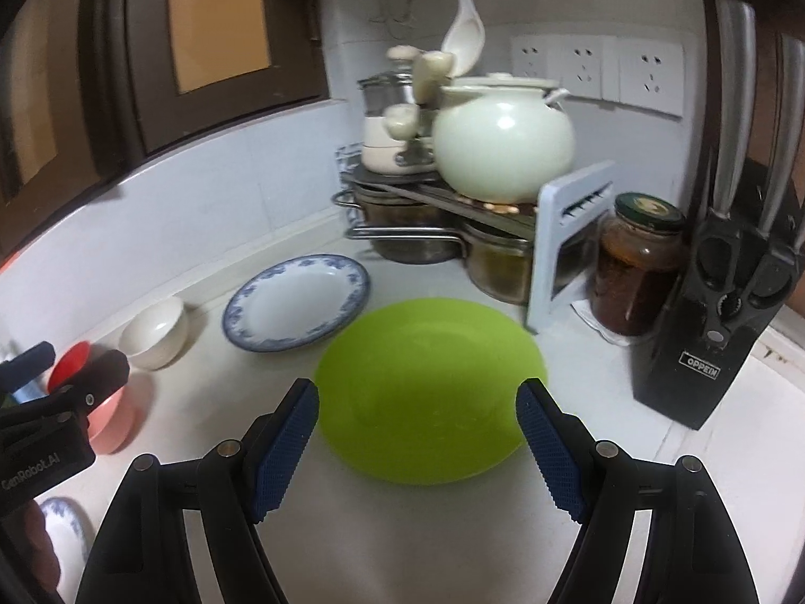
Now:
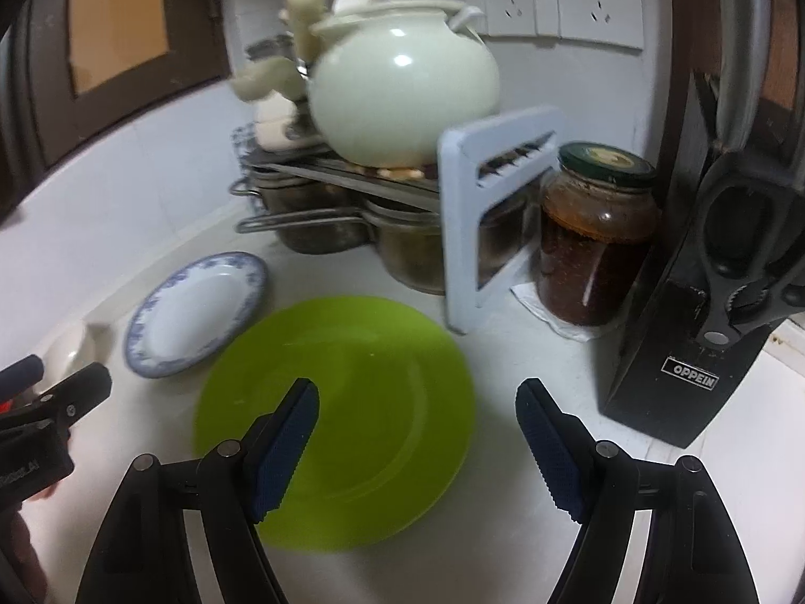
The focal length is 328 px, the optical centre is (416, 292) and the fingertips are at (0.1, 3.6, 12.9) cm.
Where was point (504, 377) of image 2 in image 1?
[563, 371]
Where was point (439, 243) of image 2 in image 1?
[528, 264]
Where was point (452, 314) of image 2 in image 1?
[531, 317]
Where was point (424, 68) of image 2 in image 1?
[526, 132]
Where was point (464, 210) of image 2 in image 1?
[551, 242]
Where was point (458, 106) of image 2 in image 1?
[548, 163]
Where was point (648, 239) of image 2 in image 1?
[675, 269]
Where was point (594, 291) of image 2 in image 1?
[634, 308]
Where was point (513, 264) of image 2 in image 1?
[574, 284]
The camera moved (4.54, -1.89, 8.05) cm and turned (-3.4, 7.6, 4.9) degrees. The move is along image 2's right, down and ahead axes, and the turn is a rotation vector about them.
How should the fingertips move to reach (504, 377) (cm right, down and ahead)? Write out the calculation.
In image 1: (563, 371)
Lens distortion: small
With the camera's turn undone = (563, 371) rotated by (3.4, -7.6, -4.9) degrees = (517, 337)
Parallax in y = 337 - 377 = -40 px
Pixels from centre = 337 - 292 = 45 px
Depth = (focal length * move down - pixels from centre * move ahead) / parallax = (328 * (-1.89) - 45 * 8.05) / (-40) = (-619.92 - 362.25) / (-40) = -982.17 / (-40) = 24.6 cm
Right of the camera: about 7.0 cm
Down from the camera: about 6.7 cm
From the fingertips = (right, down, depth) - fingertips = (7.0, 6.7, 24.6) - (0.1, 3.6, 12.9) = (6.9, 3.1, 11.7) cm
Between the fingers? no
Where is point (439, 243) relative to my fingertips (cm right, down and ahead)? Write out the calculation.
In image 1: (528, 264)
Lens distortion: too large to triangulate
Depth by eye: about 27.3 cm
Right of the camera = (x - centre x) * depth / focal length = (439 - 416) * 27.3 / 328 = 1.9 cm
Down from the camera = (y - centre y) * depth / focal length = (243 - 292) * 27.3 / 328 = -4.1 cm
From the fingertips = (right, down, depth) - fingertips = (1.9, -4.1, 27.3) - (0.1, 3.6, 12.9) = (1.8, -7.7, 14.4) cm
Between the fingers? no
